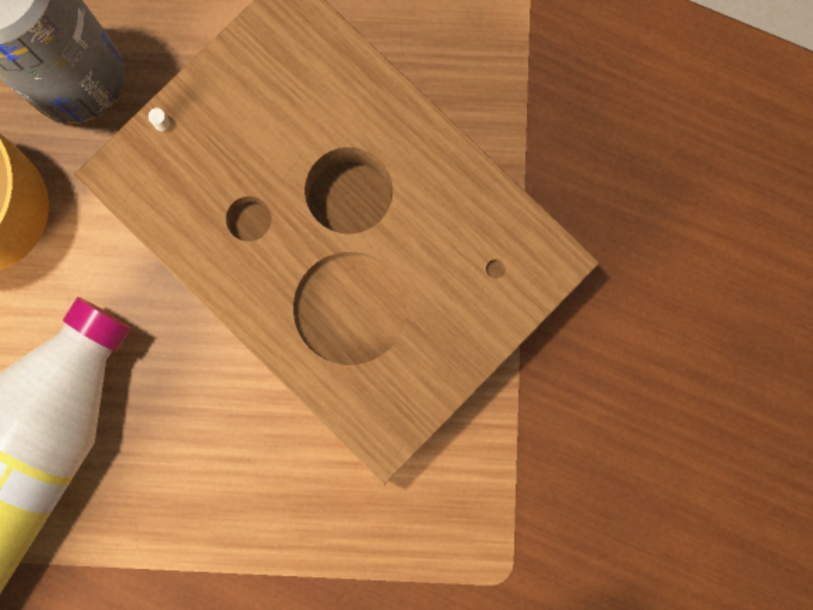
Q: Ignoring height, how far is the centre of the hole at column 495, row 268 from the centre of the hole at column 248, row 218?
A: roughly 0.121 meters
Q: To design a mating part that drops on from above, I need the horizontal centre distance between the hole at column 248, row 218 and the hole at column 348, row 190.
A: roughly 0.050 meters
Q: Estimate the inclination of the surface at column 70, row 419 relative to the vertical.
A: roughly 41 degrees
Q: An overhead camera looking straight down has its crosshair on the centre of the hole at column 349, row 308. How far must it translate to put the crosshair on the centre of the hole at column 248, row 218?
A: roughly 0.065 meters
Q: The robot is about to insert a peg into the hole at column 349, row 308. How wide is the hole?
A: roughly 0.054 meters
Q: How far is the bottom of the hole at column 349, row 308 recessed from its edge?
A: roughly 0.009 meters
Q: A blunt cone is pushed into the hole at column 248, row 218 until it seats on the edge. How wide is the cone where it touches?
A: roughly 0.022 meters
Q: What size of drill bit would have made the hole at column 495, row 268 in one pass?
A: roughly 0.009 meters
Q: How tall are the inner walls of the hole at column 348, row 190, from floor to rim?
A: roughly 0.034 meters
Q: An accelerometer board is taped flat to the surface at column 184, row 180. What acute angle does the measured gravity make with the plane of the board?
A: roughly 90 degrees
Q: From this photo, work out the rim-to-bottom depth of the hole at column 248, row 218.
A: roughly 0.015 meters
